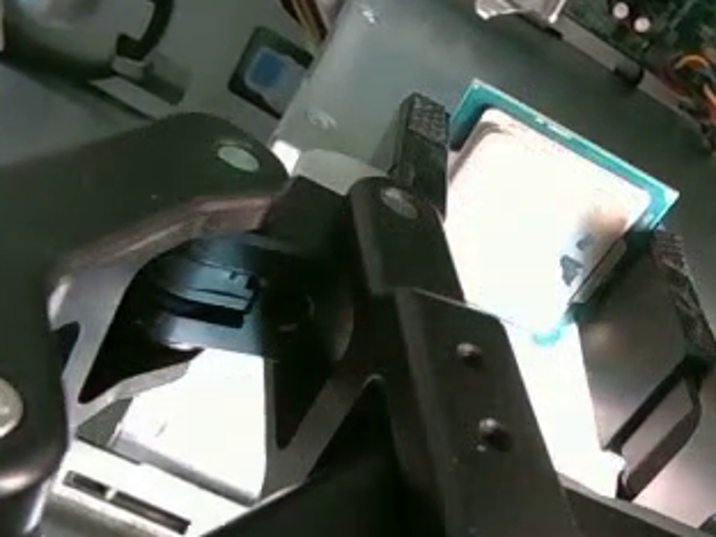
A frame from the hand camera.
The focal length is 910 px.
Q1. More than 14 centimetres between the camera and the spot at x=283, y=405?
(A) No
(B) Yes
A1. A

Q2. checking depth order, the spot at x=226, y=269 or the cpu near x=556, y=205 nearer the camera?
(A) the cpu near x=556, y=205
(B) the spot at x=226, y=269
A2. B

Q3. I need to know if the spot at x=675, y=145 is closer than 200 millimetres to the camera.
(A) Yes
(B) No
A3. B

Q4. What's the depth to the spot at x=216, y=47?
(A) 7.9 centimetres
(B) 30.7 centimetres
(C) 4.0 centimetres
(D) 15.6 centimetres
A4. B

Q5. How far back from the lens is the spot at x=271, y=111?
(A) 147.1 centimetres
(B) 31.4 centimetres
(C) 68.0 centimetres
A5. B

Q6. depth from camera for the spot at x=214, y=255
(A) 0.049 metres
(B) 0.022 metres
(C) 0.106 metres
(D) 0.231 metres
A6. C

